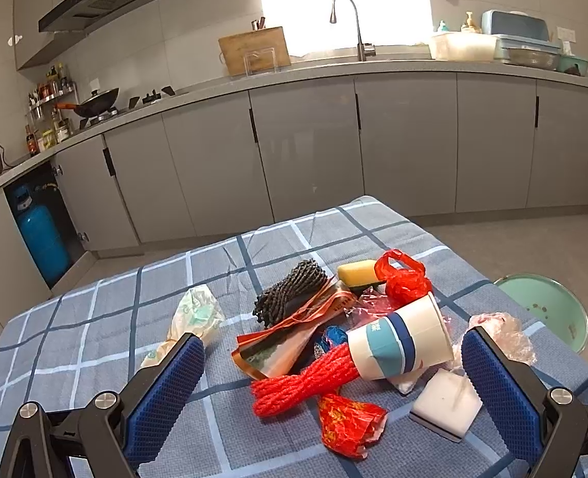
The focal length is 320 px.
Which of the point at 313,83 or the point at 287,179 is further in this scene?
the point at 287,179

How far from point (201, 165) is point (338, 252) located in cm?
106.0

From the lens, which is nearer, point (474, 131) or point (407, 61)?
point (407, 61)

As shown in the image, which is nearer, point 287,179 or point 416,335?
point 416,335

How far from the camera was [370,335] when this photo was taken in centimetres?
26.3

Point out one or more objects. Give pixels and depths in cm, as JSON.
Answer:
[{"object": "blue checked tablecloth", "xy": [76, 353], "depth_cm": 39.0}, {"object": "white sponge block", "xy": [444, 404], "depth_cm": 22.5}, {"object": "red wrapper", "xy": [348, 425], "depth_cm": 22.3}, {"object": "tipped paper cup", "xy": [400, 343], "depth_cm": 24.5}, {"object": "yellow sponge", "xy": [357, 272], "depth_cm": 37.9}, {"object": "pale wrapper", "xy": [193, 317], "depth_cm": 35.7}]

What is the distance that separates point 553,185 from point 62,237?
2.76 metres

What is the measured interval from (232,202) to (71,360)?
3.717 ft

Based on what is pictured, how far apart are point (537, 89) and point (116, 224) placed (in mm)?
2214

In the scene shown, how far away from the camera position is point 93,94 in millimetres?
1491

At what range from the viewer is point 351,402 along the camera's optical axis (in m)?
0.26

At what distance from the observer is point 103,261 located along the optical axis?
175.0 cm

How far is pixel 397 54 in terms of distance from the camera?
4.734 ft

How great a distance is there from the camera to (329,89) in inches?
44.74

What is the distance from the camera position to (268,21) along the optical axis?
4.821ft

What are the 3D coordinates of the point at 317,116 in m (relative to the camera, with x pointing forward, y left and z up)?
(1.202, -0.084, 0.490)

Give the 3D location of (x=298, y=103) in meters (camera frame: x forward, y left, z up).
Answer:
(1.183, -0.007, 0.540)

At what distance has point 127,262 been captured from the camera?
1.68m
